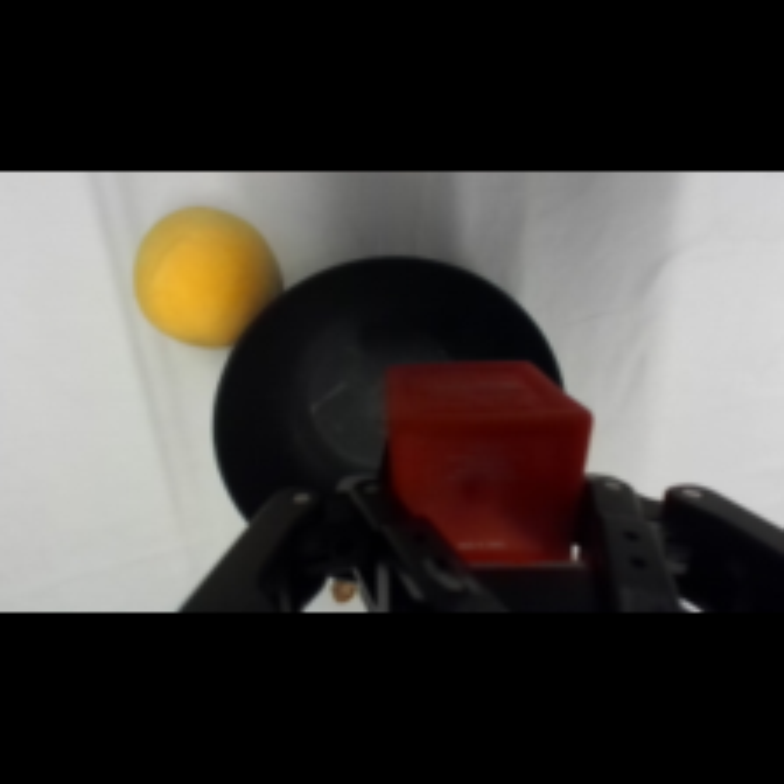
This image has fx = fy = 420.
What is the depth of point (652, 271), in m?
0.251
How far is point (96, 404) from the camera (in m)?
0.257
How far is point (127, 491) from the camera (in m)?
0.275
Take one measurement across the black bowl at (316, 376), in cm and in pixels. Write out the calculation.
True size ≈ 15.0 cm
Edges: (214, 437), (504, 297)
Apparent size = sqrt((504 - 214)^2 + (437 - 297)^2) = 322 px
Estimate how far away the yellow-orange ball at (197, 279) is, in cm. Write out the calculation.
True size ≈ 6.3 cm
Edges: (153, 324), (249, 228)
Apparent size = sqrt((249 - 153)^2 + (324 - 228)^2) = 136 px
Depth = focal length * true size / apparent size = 420 * 6.3 / 136 = 19.5 cm
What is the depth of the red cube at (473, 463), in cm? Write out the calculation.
True size ≈ 5.3 cm
Edges: (390, 463), (582, 463)
Apparent size = 582 - 390 = 192 px
Depth = focal length * true size / apparent size = 420 * 5.3 / 192 = 11.6 cm
